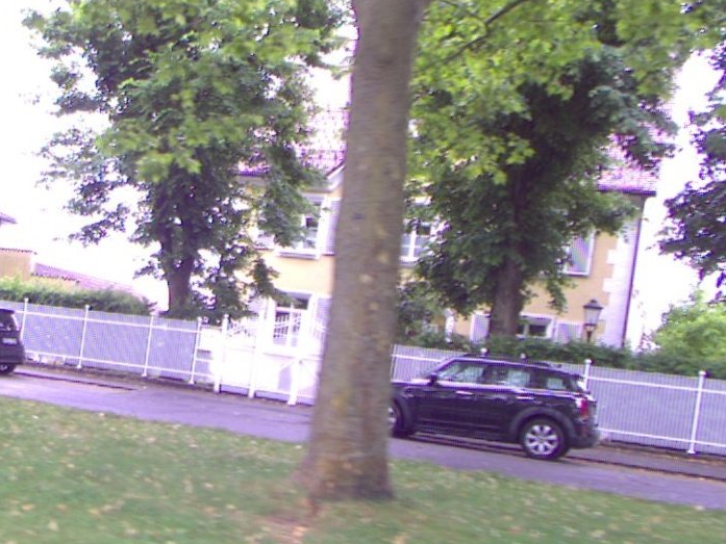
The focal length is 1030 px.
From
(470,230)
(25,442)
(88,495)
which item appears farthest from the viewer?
(470,230)

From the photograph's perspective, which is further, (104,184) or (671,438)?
(104,184)

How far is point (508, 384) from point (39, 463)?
1049 cm

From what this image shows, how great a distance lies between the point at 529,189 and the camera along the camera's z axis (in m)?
24.7

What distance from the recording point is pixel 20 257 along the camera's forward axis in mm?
32568

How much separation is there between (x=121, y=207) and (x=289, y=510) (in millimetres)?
20917

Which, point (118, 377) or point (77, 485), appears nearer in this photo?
point (77, 485)

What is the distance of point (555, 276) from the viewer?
89.4ft

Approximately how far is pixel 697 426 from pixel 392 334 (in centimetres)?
1537

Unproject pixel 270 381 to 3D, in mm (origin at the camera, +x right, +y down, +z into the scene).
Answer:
(-2208, 2497, 24550)

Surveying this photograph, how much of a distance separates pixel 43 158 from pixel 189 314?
572cm

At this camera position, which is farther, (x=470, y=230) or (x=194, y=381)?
(x=470, y=230)

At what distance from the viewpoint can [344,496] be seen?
7915 millimetres

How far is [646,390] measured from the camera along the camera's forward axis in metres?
22.6

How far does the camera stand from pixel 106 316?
85.6ft

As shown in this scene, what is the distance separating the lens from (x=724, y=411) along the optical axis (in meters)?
22.3

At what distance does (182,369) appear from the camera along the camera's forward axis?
2539cm

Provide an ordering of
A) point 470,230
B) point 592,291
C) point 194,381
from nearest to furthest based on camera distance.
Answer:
point 194,381, point 470,230, point 592,291

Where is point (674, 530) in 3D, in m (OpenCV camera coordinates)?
(2.61, 2.16, 9.39)

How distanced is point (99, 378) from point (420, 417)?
34.6 feet

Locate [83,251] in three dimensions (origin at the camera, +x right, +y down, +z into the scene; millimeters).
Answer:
(-7540, -589, 27238)

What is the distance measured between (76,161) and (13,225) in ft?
77.4

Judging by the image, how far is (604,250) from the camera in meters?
32.1
